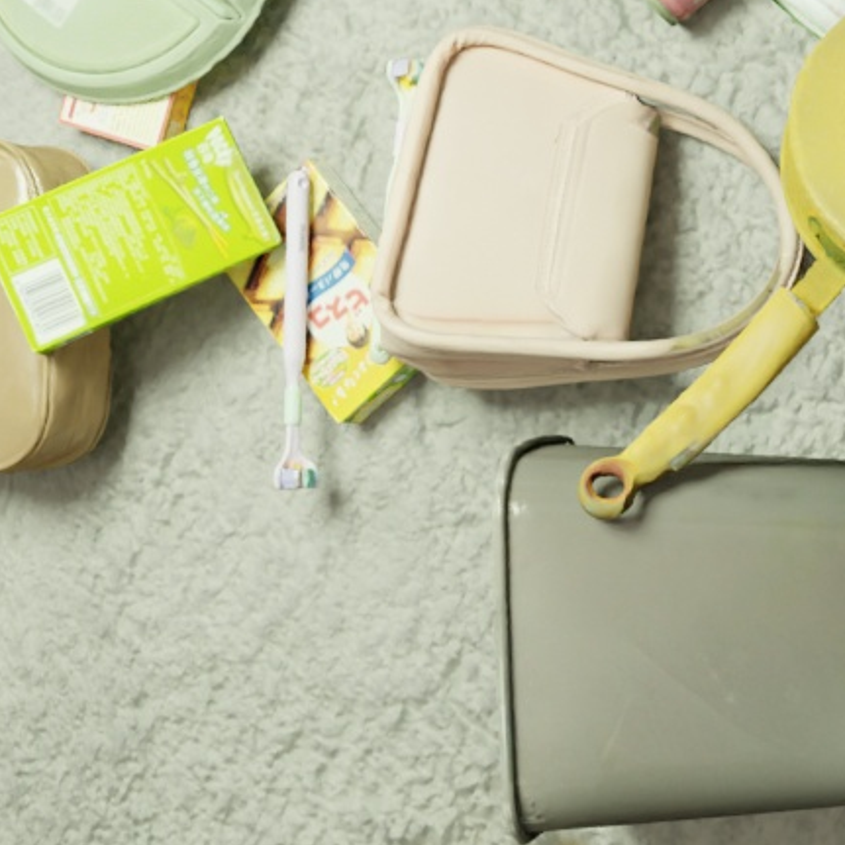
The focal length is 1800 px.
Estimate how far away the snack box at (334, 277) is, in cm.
108.8
